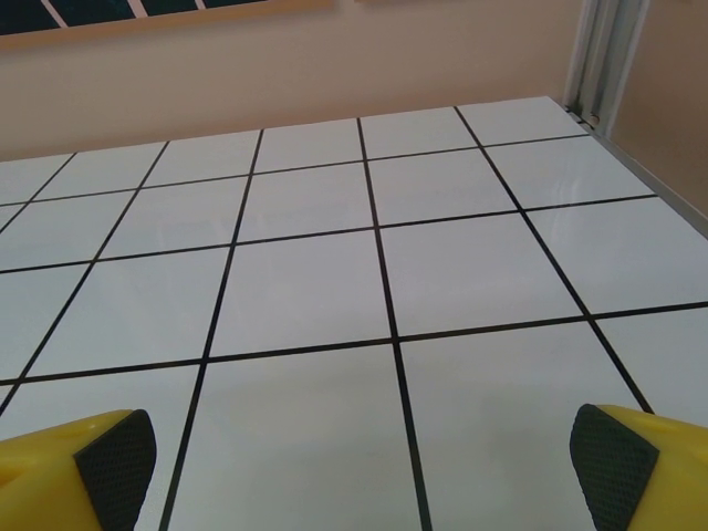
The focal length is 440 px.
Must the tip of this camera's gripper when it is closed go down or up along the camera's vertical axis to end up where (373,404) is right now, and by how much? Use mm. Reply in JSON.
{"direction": "down", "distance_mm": 27}

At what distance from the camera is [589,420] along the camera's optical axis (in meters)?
0.09

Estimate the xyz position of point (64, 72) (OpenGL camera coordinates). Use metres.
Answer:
(-0.281, 0.193, -0.421)

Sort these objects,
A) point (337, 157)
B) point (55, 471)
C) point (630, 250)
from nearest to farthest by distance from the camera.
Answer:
point (55, 471) < point (630, 250) < point (337, 157)

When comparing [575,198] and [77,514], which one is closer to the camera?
[77,514]

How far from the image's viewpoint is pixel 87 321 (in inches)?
10.32

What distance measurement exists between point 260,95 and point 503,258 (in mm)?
313

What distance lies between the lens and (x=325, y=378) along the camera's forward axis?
21.4 centimetres

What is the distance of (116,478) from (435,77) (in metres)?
0.46

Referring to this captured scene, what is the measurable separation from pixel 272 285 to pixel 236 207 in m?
0.10

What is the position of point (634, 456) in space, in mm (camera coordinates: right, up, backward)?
(48, -31, -73)

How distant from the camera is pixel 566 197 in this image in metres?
0.31

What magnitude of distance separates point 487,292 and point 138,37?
0.40 meters

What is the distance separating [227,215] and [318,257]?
95 mm

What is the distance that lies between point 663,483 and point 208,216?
324mm

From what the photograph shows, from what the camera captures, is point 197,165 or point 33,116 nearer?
point 197,165

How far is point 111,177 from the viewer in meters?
0.41

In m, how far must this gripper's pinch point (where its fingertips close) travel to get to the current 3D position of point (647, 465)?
0.05

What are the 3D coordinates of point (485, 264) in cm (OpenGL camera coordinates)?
(8.0, 0.3, -26.5)

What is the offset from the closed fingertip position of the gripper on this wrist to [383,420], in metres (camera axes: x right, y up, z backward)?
(0.011, -0.033, -0.101)

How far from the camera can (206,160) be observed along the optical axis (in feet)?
1.35

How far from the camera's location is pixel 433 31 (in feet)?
1.38

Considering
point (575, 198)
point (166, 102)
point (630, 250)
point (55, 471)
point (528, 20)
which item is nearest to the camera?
point (55, 471)

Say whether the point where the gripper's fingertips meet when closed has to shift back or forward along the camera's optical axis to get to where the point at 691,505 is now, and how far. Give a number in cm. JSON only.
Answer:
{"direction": "back", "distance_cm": 3.1}

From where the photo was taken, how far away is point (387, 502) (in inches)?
6.61

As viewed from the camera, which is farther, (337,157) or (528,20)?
(528,20)

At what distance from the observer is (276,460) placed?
0.608 feet
